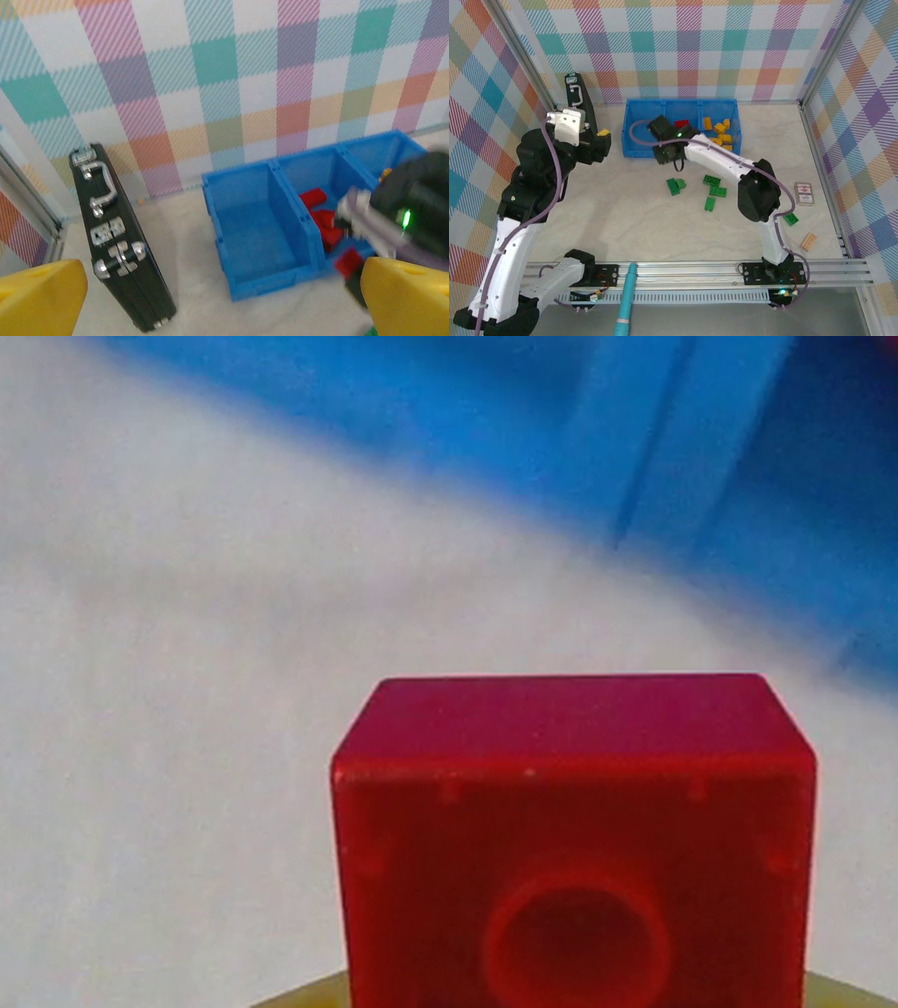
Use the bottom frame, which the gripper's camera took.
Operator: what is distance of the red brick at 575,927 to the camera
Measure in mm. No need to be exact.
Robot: 63 millimeters
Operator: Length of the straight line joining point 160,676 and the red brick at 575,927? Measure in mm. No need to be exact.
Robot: 178 millimeters
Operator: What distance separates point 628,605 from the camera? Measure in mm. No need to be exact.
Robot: 211 millimeters
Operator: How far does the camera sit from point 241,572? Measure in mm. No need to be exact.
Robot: 224 millimeters
